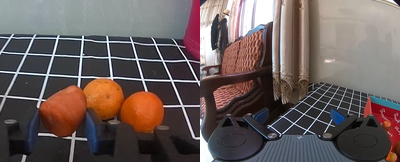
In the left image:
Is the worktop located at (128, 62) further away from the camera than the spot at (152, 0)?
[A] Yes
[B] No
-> [B] No
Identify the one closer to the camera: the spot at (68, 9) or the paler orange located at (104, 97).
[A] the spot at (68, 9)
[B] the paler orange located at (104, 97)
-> [B] the paler orange located at (104, 97)
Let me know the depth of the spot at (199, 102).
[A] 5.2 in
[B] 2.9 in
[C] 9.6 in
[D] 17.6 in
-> [C] 9.6 in
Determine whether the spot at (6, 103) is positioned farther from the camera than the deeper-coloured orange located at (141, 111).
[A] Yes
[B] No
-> [A] Yes
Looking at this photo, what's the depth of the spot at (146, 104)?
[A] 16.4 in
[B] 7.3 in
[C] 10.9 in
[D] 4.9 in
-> [B] 7.3 in
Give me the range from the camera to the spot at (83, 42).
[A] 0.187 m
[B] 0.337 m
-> [B] 0.337 m
